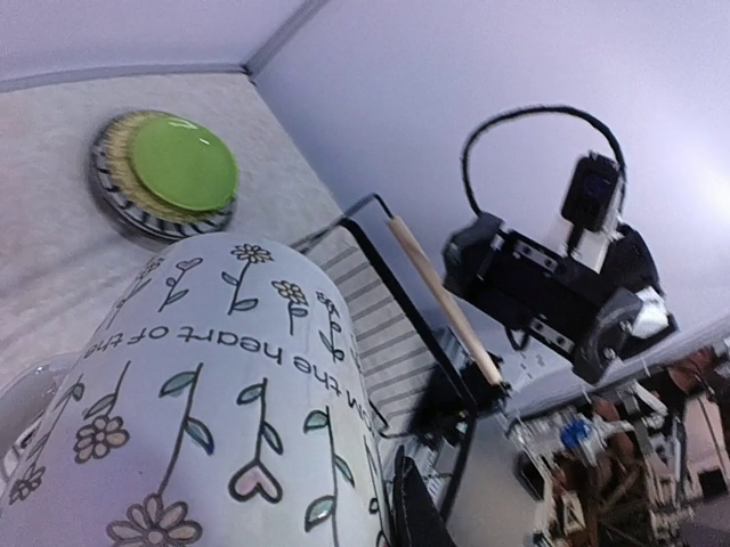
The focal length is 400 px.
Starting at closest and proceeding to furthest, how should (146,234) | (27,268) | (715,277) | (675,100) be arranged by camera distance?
(27,268) < (146,234) < (675,100) < (715,277)

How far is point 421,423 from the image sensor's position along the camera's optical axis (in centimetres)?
64.0

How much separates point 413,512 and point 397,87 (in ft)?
2.519

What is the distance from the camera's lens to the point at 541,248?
0.274 metres

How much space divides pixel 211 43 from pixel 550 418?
1.104 metres

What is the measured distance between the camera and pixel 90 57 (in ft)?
1.424

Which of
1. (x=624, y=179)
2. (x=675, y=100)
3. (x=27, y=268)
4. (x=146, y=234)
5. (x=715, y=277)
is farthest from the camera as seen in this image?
(x=715, y=277)

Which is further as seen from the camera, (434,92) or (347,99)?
(347,99)

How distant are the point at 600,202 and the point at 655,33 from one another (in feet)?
1.855

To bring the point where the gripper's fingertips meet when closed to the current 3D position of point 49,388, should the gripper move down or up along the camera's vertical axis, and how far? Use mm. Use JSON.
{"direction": "down", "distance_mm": 49}

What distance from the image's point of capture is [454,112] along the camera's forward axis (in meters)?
0.695

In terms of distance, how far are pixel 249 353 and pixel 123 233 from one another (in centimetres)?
41.6

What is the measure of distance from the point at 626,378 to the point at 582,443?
0.233m

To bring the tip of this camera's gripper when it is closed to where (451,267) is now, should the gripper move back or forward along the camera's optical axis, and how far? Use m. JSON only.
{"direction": "forward", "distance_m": 0.172}

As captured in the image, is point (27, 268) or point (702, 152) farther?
point (702, 152)

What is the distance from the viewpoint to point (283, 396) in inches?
2.67

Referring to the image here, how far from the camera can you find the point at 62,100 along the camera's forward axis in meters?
0.382

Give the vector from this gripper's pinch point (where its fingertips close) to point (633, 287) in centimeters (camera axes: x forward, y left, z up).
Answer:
(21.2, -23.8, 3.9)

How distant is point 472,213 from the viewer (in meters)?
0.757

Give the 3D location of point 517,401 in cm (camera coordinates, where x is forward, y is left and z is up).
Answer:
(88.6, -36.1, -30.4)

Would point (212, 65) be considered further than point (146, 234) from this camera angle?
Yes

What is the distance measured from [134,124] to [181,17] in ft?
0.786

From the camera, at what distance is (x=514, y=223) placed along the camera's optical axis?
2.392 feet

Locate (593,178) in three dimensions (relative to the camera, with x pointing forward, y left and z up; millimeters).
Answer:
(239, -155, 65)

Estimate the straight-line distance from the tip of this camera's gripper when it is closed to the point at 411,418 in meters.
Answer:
0.582

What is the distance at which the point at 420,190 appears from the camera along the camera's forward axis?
779 millimetres

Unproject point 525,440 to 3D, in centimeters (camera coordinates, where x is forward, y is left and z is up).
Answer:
(91.6, -40.6, -42.4)
